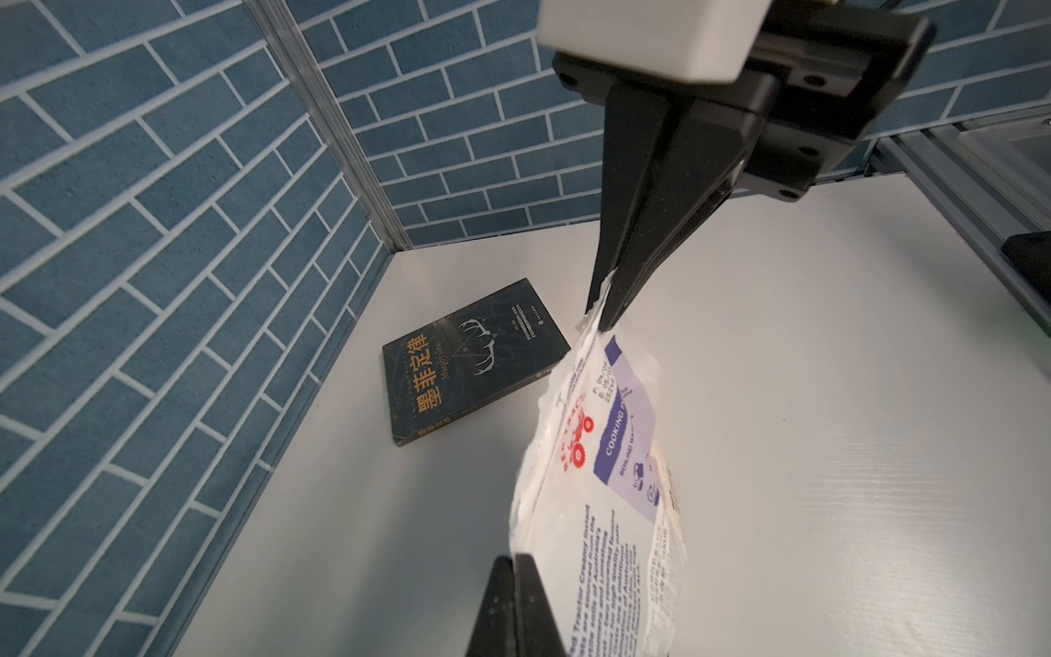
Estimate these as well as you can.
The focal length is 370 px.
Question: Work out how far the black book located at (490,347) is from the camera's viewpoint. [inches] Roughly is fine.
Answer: Estimated at 17in.

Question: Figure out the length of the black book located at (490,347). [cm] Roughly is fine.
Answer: 20cm end to end.

